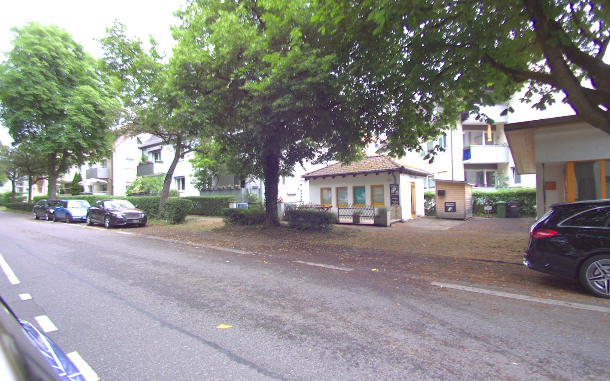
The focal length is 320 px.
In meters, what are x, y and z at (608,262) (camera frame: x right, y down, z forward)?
(4.36, 1.00, 4.48)

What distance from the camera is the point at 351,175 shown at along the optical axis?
61.2 feet

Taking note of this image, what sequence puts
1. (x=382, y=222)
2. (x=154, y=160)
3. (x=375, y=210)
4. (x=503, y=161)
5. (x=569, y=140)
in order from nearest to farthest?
(x=569, y=140), (x=382, y=222), (x=375, y=210), (x=503, y=161), (x=154, y=160)

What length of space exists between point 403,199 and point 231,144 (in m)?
9.67

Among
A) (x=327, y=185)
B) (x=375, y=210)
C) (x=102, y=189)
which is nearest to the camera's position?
(x=375, y=210)

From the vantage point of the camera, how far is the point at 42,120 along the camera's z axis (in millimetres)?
26371

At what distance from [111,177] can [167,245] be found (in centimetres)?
3433

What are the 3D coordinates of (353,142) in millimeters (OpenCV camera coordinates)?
(2254, -1955, 13474)

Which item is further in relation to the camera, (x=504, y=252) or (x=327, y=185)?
(x=327, y=185)

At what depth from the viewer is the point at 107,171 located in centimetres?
3888

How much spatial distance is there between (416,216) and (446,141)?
746cm

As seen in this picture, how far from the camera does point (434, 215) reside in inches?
816

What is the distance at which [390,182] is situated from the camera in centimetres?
1741

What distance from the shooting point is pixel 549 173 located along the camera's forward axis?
40.7 ft

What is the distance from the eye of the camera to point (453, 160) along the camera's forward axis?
878 inches

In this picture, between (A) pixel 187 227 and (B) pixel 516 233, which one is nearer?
(B) pixel 516 233

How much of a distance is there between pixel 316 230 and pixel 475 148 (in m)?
15.4

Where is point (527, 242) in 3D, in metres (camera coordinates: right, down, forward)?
(6.20, 1.41, 8.65)

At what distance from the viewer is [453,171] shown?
2232 cm

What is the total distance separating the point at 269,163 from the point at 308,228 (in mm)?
2970

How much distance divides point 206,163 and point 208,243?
14.1m

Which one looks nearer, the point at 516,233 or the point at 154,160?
the point at 516,233

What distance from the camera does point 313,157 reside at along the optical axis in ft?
51.2
